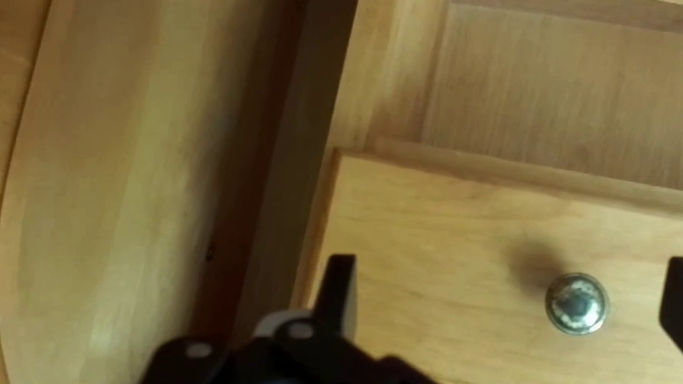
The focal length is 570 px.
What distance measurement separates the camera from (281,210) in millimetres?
402

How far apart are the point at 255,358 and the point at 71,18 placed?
17.0 cm

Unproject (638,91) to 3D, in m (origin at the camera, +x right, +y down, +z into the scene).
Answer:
(0.188, -0.064, 0.347)

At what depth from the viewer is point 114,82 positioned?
252mm

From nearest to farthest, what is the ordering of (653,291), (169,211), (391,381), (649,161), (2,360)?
(391,381) → (653,291) → (2,360) → (169,211) → (649,161)

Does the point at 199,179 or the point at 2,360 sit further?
the point at 199,179

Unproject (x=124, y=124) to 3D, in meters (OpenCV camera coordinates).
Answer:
(-0.093, -0.029, 0.261)

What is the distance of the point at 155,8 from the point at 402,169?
5.29 inches

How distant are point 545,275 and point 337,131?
10.5 cm

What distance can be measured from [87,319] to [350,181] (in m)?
0.134

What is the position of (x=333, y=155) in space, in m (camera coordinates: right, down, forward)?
(-0.003, -0.014, 0.232)

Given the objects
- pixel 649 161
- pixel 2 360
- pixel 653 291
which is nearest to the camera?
pixel 653 291

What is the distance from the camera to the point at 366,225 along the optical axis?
222mm

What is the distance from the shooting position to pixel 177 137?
0.977 feet

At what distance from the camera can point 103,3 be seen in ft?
0.782

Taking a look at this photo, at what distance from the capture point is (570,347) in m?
0.198

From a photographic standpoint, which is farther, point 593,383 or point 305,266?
point 305,266

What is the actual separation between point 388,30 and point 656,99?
20.1cm

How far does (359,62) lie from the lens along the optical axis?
0.250 metres

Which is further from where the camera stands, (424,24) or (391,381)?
(424,24)

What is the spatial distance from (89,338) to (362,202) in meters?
0.141

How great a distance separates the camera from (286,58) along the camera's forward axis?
398 millimetres

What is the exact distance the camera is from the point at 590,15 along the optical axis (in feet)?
1.151
